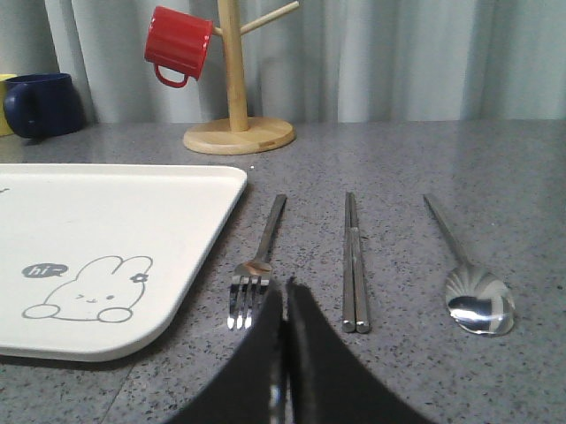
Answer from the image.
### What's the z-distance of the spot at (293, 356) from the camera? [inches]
3.5 inches

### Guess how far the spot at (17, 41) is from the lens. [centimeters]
67.8 centimeters

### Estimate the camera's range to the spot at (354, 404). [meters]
0.065 meters

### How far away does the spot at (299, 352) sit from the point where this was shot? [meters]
0.084 meters

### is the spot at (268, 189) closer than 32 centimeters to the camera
Nope

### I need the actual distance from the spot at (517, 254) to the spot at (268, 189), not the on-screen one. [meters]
0.221 meters

